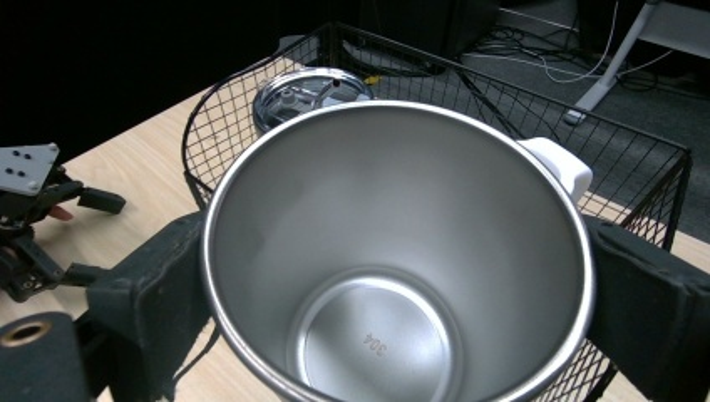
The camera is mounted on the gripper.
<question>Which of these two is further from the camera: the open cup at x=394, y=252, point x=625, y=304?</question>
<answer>the open cup at x=394, y=252</answer>
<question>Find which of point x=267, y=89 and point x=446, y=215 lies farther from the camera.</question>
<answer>point x=267, y=89</answer>
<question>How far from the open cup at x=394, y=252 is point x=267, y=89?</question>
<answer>around 19.2 cm</answer>
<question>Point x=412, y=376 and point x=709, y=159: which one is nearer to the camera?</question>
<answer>point x=412, y=376</answer>
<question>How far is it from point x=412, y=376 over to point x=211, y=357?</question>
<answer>around 26.2 cm</answer>
